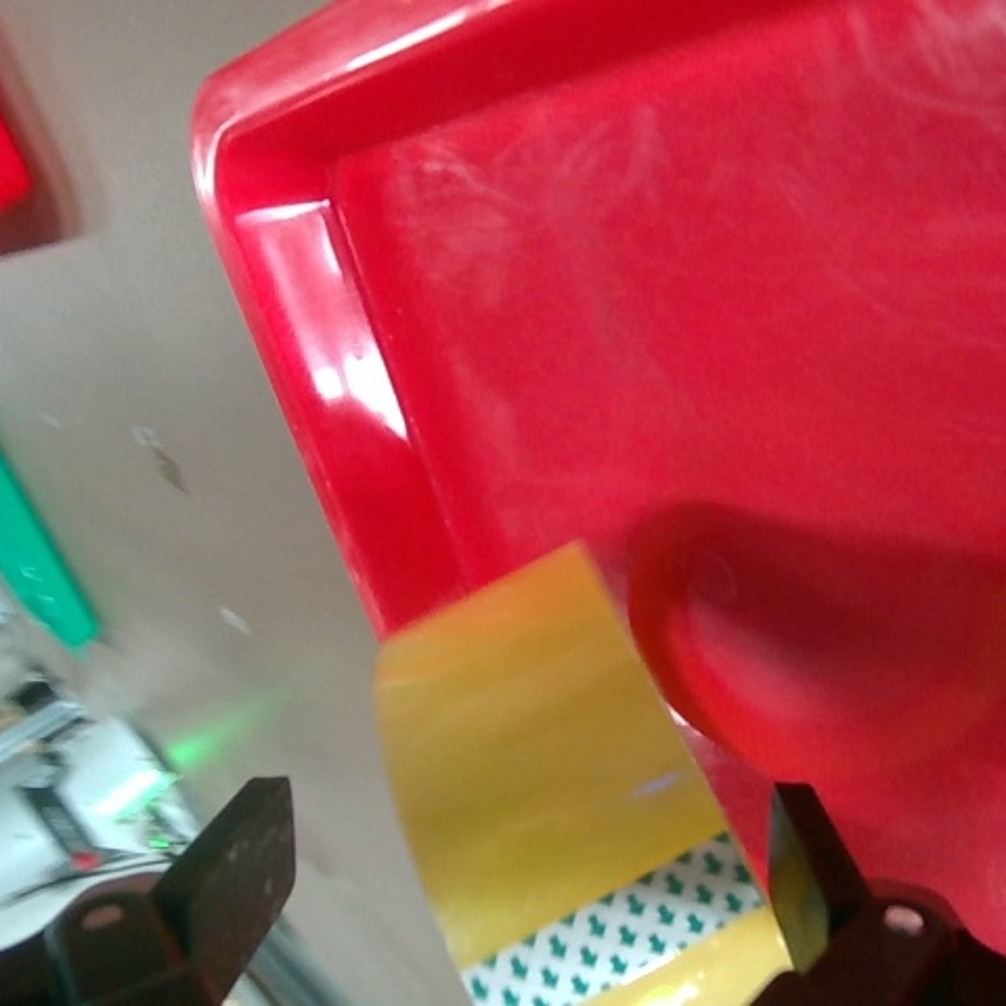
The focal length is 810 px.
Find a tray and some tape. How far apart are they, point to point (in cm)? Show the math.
Tray: pixel (862, 315), depth ≈ 14.6 cm
Tape: pixel (529, 795), depth ≈ 15.4 cm
Gap in the image plane ≈ 10.8 cm
Depth gap = 15.4 − 14.6 = 0.8 cm
Distance = √(gap in the image plane² + depth gap²) = √(10.8² + 0.8²) = 10.8 cm
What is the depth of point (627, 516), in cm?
21.5
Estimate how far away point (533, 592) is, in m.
0.18
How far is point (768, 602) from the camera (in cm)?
19.5
